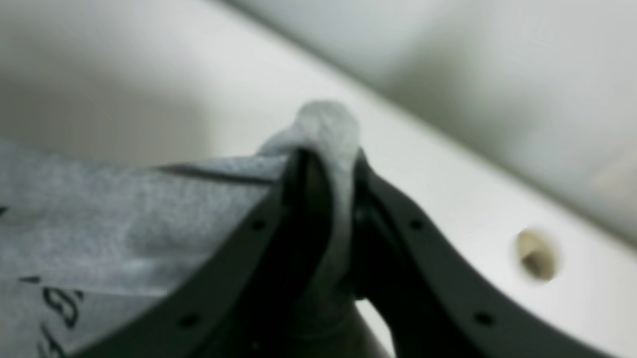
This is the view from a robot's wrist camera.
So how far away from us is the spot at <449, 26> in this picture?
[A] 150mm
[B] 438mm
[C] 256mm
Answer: B
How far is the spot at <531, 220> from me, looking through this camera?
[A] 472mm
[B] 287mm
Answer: A
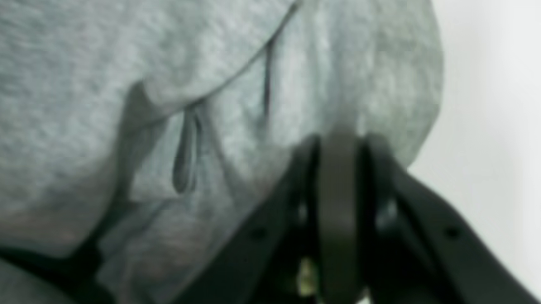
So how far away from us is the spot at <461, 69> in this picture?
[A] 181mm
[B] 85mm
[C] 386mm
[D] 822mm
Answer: A
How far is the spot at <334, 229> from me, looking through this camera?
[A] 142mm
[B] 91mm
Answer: B
